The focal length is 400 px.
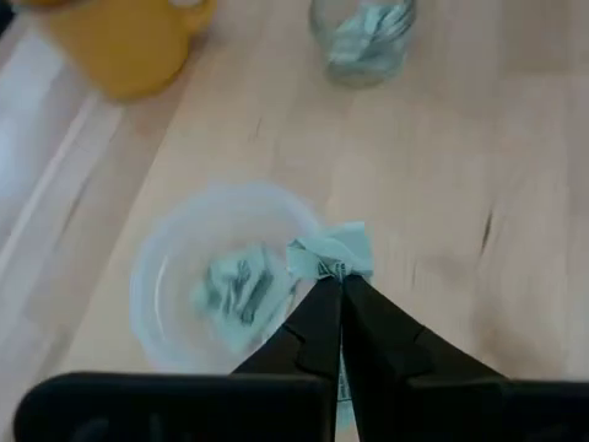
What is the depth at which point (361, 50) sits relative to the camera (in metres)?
0.272

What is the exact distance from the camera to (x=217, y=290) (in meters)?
0.258

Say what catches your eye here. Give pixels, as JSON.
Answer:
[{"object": "clear plastic bin", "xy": [216, 290]}]

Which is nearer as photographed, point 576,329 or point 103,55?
point 576,329

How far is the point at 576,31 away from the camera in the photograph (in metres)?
0.298

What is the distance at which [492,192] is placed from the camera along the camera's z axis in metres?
0.258

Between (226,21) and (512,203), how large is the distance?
11.42 inches

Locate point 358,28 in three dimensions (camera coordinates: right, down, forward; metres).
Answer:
(0.044, -0.132, 0.274)

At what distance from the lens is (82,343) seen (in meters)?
0.259

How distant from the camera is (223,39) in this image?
0.358 meters

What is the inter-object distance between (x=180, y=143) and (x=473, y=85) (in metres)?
0.227

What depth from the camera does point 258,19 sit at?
14.29 inches

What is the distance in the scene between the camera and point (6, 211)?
31.6 cm

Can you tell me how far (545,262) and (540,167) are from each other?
65mm

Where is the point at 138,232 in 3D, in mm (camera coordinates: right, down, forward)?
(-114, 9, 288)

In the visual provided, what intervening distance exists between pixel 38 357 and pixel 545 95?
392 millimetres

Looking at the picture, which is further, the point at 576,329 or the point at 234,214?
the point at 234,214

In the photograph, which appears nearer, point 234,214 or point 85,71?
point 234,214
